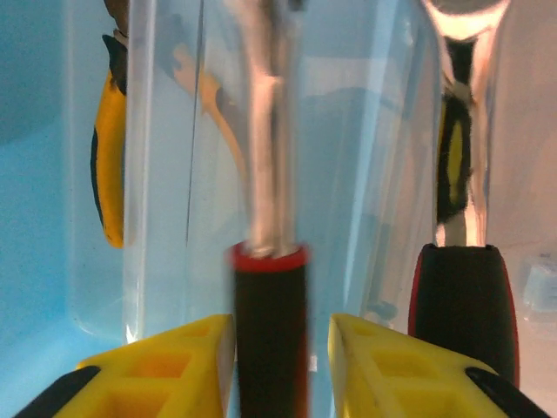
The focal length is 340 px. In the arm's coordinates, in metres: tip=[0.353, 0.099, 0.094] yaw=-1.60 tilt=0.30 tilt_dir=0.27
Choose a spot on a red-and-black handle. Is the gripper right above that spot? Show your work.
Red-and-black handle: at (271, 287)
Spot straight below the gripper: (281, 331)
Offset right in the picture ~ -0.001 m
Offset up in the picture ~ 0.020 m
Picture right, in the arm's axes = (cos(yaw), sin(yaw)) = (cos(-1.60), sin(-1.60)) = (-0.029, -1.000)
Picture up, in the arm's axes = (-sin(yaw), cos(yaw)) = (1.000, -0.029)
Move = offset right * picture right + offset up * picture up = -0.001 * (-0.029, -1.000) + 0.020 * (1.000, -0.029) = (0.020, 0.000) m
New position = tip + move = (0.353, 0.099) + (0.020, 0.000) = (0.373, 0.099) m
Length of the move = sqrt(0.020**2 + 0.000**2) = 0.02000 m
Lined up (within 0.02 m)? 0.02000 >= 0.02, so no
